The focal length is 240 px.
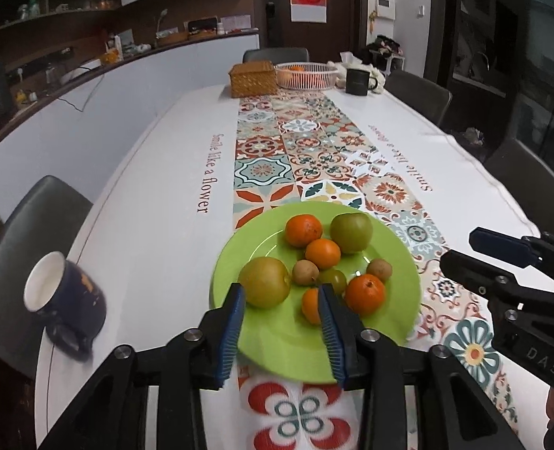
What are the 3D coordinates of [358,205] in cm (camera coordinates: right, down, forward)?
(11.9, -2.9, 34.1)

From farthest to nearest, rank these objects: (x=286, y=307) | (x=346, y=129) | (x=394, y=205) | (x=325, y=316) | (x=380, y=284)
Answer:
(x=346, y=129), (x=394, y=205), (x=286, y=307), (x=380, y=284), (x=325, y=316)

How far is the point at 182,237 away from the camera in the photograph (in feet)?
1.03

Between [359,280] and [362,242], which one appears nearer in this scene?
[359,280]

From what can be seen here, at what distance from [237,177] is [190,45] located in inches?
65.19

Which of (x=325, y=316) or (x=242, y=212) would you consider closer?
(x=325, y=316)

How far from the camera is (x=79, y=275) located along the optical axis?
0.645 ft

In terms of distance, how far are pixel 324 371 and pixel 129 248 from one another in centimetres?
29.6

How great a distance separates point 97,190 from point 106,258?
0.93m

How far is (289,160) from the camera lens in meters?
0.43

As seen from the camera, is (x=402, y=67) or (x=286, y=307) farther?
(x=402, y=67)

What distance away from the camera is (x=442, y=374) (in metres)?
0.05

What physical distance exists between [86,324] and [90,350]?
0.04m

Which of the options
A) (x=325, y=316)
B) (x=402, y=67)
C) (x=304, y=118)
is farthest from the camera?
(x=402, y=67)

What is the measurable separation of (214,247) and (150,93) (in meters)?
1.82

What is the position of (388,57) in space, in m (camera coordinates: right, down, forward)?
(0.912, -1.385, 1.495)

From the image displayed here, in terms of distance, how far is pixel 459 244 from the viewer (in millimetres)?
279

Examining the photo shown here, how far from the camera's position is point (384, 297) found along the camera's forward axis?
0.21m

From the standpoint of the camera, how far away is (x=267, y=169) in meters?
0.41

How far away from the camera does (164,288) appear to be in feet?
0.85

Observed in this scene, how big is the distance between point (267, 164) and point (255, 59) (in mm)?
1018

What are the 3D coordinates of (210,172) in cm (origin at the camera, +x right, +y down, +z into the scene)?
(-12.1, -9.5, 42.1)

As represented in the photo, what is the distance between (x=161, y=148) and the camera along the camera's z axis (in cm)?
51.6
